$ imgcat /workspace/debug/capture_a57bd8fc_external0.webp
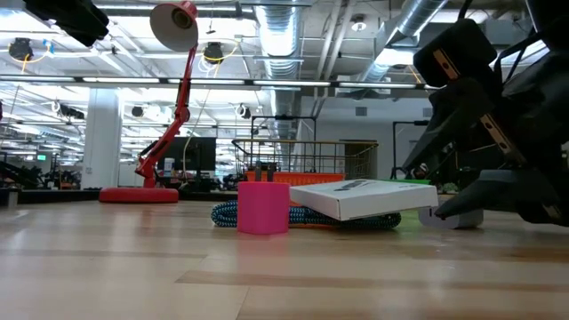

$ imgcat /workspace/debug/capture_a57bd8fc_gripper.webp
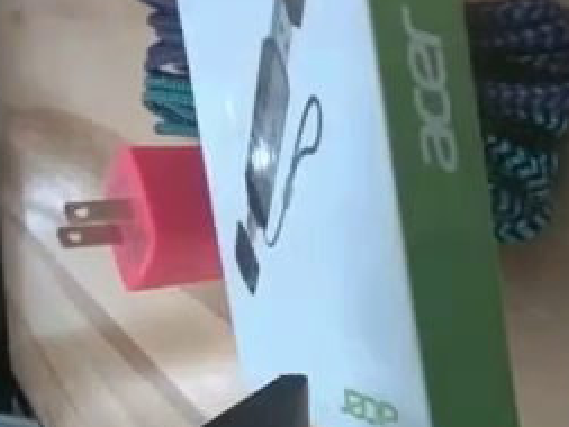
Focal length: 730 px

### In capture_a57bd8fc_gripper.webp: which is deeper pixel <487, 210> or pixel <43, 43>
pixel <43, 43>

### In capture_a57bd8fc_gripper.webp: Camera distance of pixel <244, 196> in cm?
15

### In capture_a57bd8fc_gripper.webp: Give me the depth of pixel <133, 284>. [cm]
21

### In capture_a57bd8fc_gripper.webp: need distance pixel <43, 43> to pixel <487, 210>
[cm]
36

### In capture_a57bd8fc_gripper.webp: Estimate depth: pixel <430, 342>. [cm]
10

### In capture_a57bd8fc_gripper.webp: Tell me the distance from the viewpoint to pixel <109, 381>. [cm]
37

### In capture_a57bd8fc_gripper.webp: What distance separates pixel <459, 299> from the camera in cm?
10

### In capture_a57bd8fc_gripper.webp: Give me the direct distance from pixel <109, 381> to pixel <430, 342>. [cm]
30

